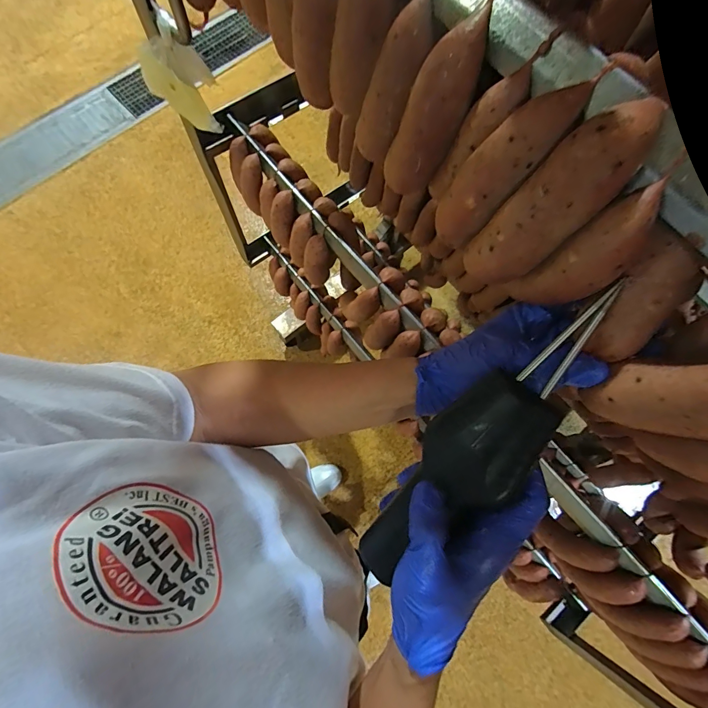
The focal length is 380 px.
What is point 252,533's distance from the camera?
251 mm

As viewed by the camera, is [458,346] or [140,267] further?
[140,267]

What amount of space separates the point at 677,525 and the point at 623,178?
0.667m

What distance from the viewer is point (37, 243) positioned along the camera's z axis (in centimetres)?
148.5

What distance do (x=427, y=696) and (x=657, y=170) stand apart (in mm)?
321

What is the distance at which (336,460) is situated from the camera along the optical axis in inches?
51.55

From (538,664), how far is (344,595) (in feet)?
4.109

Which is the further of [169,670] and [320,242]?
[320,242]

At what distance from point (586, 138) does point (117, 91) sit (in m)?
2.132

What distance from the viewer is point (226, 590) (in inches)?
7.96

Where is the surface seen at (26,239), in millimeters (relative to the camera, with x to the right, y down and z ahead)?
(-1296, -455, 1498)

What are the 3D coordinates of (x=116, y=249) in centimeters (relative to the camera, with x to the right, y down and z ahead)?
(-90.3, -39.8, 143.9)

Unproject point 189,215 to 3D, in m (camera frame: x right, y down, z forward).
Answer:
(-0.648, -0.545, 1.488)

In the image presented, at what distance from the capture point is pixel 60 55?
65.07 inches

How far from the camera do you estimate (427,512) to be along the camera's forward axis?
0.741ft

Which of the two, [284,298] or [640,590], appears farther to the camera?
[284,298]

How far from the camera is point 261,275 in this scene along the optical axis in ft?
4.843

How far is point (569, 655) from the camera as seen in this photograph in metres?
1.122

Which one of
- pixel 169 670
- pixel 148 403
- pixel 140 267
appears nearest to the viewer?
pixel 169 670

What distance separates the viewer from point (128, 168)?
1555 millimetres

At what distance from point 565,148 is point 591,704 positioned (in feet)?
5.080

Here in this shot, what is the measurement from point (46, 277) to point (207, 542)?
1.624 metres

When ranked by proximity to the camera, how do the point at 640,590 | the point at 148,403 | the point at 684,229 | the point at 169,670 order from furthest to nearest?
the point at 640,590
the point at 148,403
the point at 684,229
the point at 169,670
